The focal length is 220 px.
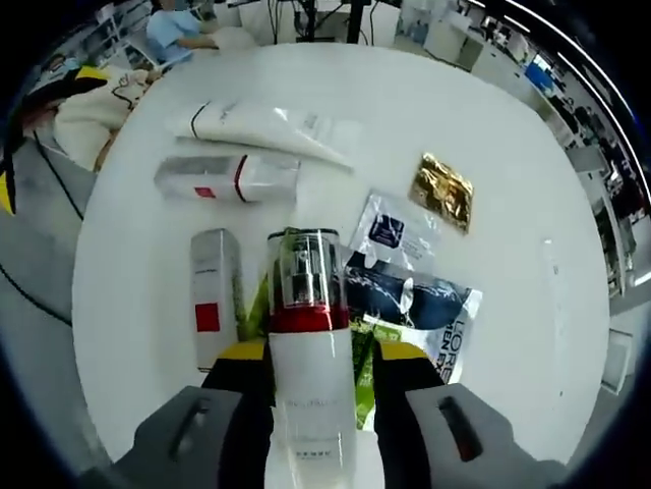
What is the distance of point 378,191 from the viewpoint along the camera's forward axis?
0.17m

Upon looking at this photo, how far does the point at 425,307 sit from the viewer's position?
13.2cm

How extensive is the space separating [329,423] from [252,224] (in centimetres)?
13.5

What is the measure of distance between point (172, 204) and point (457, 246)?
24.6 cm

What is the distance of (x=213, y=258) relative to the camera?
0.11 meters

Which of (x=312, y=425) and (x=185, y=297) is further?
(x=185, y=297)

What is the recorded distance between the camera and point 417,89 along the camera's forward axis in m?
0.24

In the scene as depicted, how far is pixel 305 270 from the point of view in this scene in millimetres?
102

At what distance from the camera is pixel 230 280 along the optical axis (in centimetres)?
11.1

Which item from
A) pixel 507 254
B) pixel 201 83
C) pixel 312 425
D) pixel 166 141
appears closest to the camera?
pixel 312 425

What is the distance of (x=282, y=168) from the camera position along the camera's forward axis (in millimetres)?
141

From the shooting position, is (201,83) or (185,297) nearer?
(185,297)

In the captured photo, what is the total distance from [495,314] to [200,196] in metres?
0.27

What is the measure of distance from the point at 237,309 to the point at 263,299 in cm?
2.5

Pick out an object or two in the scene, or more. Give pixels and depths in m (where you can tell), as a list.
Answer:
- white bottle (304, 337): 0.089 m
- dark blue sachet (411, 300): 0.134 m
- seated person (178, 24)
- silver tube (228, 177): 0.131 m
- clear sachet (392, 232)
- silver box (213, 295): 0.104 m

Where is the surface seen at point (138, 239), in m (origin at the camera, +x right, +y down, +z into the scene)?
(-0.164, -0.006, 0.142)

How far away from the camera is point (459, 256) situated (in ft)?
0.50

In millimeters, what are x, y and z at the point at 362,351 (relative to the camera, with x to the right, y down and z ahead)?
(25, 66, 122)
